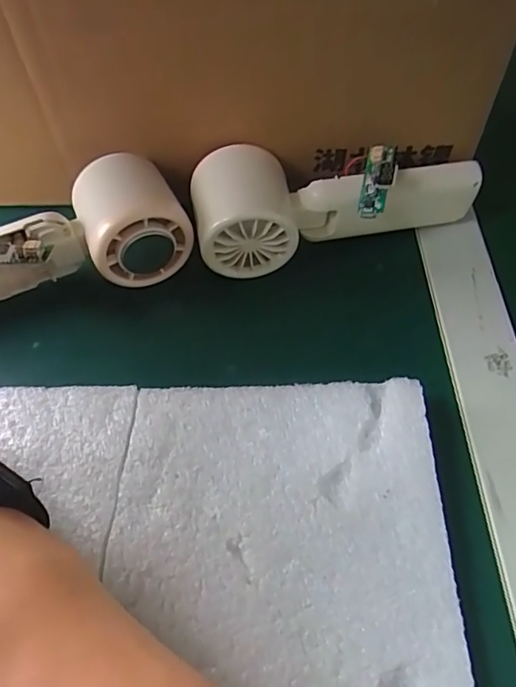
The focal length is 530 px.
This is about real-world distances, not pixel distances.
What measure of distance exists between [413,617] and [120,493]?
0.133 metres

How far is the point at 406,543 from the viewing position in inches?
8.87

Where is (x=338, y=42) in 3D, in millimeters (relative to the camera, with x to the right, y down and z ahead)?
(41, -151, 267)

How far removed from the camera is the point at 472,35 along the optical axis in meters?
0.253

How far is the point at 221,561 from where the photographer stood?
0.224 metres

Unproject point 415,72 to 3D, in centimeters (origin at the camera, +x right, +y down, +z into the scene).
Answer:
(8.0, -13.8, 27.1)

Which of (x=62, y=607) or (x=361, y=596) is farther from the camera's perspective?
(x=361, y=596)

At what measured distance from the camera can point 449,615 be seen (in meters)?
0.212

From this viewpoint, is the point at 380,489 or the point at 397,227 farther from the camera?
the point at 397,227

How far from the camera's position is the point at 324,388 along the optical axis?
0.863 ft

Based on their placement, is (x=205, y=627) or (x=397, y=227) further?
(x=397, y=227)

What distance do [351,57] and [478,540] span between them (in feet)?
0.790

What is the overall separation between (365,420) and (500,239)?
400 millimetres

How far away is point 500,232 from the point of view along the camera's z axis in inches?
22.02

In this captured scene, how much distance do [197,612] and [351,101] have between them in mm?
266

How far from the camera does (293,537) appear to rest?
0.228 metres

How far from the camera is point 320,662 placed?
0.206 m

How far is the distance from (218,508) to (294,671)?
2.73 inches

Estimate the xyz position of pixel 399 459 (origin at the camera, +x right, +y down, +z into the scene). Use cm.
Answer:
(6.4, 5.2, 24.2)

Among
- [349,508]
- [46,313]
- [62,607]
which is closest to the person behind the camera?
[62,607]

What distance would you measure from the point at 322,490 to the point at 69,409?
127 millimetres

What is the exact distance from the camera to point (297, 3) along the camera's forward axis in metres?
0.249

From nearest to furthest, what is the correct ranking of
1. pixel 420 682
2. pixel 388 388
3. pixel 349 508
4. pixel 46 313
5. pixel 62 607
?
1. pixel 62 607
2. pixel 420 682
3. pixel 349 508
4. pixel 388 388
5. pixel 46 313
